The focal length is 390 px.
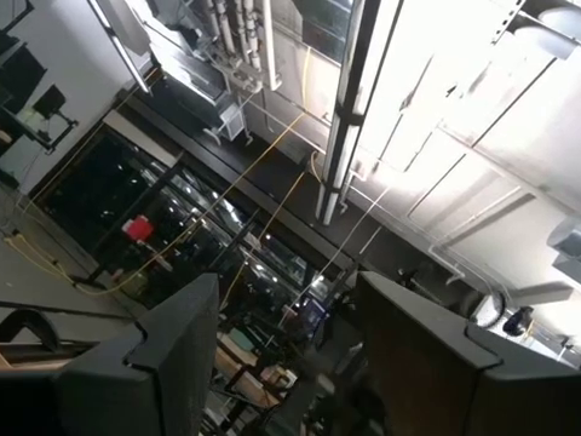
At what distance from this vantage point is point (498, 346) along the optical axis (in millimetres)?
69

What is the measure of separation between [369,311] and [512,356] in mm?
36

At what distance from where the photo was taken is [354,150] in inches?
107.42

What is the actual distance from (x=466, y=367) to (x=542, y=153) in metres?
3.004

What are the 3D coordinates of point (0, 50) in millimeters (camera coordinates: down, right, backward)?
(-1568, -2704, -3421)

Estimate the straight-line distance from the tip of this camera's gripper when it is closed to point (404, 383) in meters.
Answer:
0.039

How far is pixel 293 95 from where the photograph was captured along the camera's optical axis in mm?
4002

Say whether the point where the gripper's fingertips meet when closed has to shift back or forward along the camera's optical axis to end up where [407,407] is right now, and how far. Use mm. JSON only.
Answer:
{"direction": "back", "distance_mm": 29}

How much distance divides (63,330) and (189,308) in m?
3.584

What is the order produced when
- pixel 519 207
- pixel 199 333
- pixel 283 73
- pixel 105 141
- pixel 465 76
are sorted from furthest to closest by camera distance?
pixel 105 141
pixel 283 73
pixel 519 207
pixel 465 76
pixel 199 333

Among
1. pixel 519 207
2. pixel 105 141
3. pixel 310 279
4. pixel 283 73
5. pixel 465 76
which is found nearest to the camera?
pixel 465 76

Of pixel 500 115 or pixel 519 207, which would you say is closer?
pixel 500 115

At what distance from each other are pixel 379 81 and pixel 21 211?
4757 millimetres

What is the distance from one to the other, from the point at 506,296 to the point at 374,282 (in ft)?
14.642

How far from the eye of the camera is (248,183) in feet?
16.644

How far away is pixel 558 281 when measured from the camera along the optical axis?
3545 mm

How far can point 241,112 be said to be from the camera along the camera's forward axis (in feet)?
16.620

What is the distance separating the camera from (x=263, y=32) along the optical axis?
330.7 centimetres

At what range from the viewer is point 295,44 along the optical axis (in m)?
3.306

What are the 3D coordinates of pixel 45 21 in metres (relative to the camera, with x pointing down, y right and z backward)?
(-2.028, -2.522, -3.818)

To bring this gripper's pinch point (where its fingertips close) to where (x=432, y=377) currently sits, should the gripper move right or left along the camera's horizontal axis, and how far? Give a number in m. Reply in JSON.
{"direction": "right", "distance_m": 0.024}

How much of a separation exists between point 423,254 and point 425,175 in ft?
4.957

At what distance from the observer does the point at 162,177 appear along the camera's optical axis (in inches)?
202.30

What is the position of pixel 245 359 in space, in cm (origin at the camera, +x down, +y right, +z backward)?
(80.8, -26.3, -222.3)

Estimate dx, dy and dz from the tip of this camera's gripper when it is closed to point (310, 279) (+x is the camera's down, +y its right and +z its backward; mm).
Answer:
(714, 227, -4640)

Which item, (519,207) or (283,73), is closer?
(519,207)

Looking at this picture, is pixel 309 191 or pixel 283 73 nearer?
pixel 283 73
